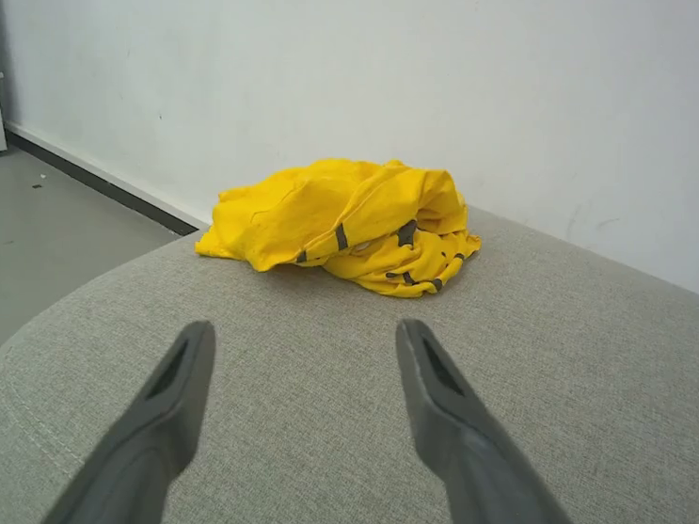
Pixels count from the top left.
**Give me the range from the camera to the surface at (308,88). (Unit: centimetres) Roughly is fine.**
About 80 cm.

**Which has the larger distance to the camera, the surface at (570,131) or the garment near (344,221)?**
the surface at (570,131)

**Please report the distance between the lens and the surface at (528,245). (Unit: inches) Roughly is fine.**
I'd estimate 19 in.

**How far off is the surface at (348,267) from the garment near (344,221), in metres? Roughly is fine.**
roughly 0.04 m

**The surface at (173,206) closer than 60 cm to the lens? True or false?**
False

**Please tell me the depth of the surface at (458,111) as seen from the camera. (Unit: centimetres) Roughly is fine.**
Somewhere near 69 cm.

